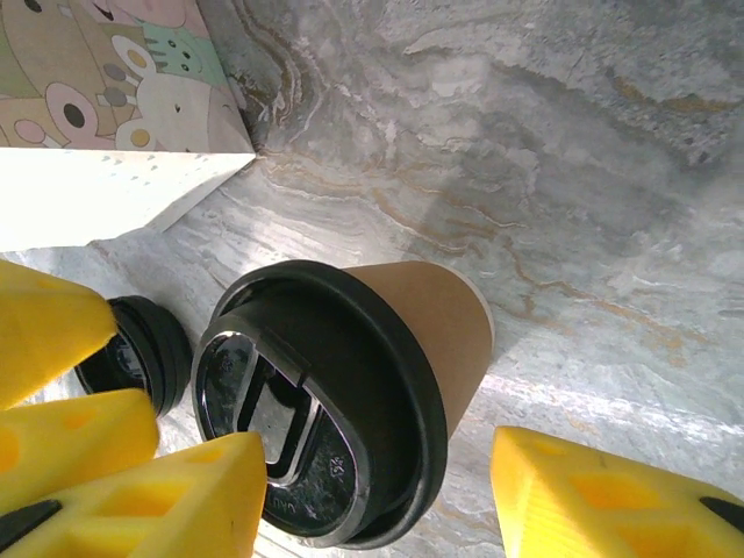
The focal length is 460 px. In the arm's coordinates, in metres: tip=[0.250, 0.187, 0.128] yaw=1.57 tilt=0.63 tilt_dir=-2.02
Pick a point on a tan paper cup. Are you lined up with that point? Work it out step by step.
Tan paper cup: pixel (443, 308)
Where the gripper would land if lowered vertically: (425, 410)
Offset right in the image ≈ -0.017 m, after correcting for the viewing angle (in raw pixels, the point is right of the landing spot)
Offset up in the image ≈ 0.014 m
Image right, in the arm's axes = (cos(yaw), sin(yaw)) = (cos(1.57), sin(1.57)) = (0.001, 1.000)
Image up, in the arm's axes = (-sin(yaw), cos(yaw)) = (-1.000, 0.001)
Move = offset right × image right + offset up × image up = -0.017 × (0.001, 1.000) + 0.014 × (-1.000, 0.001) = (-0.014, -0.017) m
Target = tip + move = (0.250, 0.187) + (-0.014, -0.017) = (0.236, 0.170) m
Distance to move = √((-0.014)² + (-0.017)²) = 0.022 m
Lined up (within 0.02 m)? 0.022 ≥ 0.02, so no
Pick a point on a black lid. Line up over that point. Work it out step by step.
Black lid: pixel (303, 345)
Where the gripper would land if lowered vertically: (425, 410)
Offset right in the image ≈ -0.025 m
Offset up in the image ≈ 0.017 m
Image right, in the arm's axes = (cos(yaw), sin(yaw)) = (cos(1.57), sin(1.57)) = (0.001, 1.000)
Image up, in the arm's axes = (-sin(yaw), cos(yaw)) = (-1.000, 0.001)
Move = offset right × image right + offset up × image up = -0.025 × (0.001, 1.000) + 0.017 × (-1.000, 0.001) = (-0.017, -0.025) m
Target = tip + move = (0.250, 0.187) + (-0.017, -0.025) = (0.233, 0.162) m
Distance to move = √((-0.017)² + (-0.025)²) = 0.030 m
Lined up already (within 0.02 m)? 0.030 ≥ 0.02, so no
